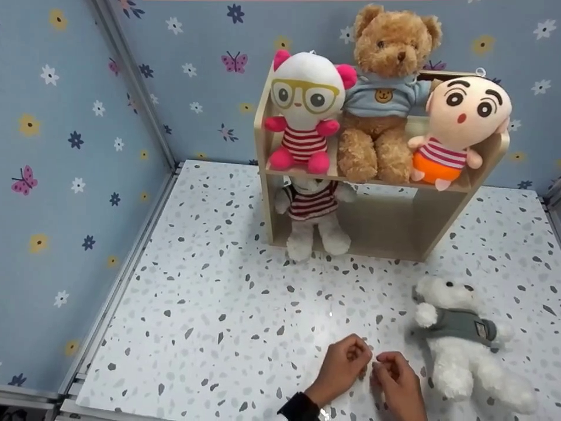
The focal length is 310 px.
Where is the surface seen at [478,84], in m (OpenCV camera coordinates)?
(0.296, -0.188, 0.452)

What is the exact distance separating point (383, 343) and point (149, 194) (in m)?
0.776

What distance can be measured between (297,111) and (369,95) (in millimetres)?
141

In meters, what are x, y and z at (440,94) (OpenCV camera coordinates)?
(0.252, -0.182, 0.478)

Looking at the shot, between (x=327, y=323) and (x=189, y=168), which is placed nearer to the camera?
(x=327, y=323)

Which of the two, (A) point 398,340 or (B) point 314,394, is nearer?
(B) point 314,394

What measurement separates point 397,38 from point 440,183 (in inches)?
9.79

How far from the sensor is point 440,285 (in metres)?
0.660

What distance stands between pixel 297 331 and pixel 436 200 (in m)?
0.541

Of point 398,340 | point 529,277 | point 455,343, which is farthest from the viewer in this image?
point 529,277

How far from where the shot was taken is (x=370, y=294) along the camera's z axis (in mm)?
738

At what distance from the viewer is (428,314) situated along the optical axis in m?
0.601

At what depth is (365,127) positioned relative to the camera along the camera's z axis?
569 mm

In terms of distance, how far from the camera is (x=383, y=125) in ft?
1.845

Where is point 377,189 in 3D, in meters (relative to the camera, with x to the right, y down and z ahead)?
(0.296, -0.063, 0.931)

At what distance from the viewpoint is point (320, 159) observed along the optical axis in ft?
1.786

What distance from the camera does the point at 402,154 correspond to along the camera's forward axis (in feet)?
1.697

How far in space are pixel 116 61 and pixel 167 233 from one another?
44.5 centimetres

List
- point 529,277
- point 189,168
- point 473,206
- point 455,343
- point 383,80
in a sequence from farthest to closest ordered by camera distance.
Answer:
point 189,168, point 473,206, point 529,277, point 455,343, point 383,80

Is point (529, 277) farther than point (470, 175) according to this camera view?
Yes

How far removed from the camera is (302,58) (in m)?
0.477

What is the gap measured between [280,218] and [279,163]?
0.278 metres

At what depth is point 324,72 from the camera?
1.549ft
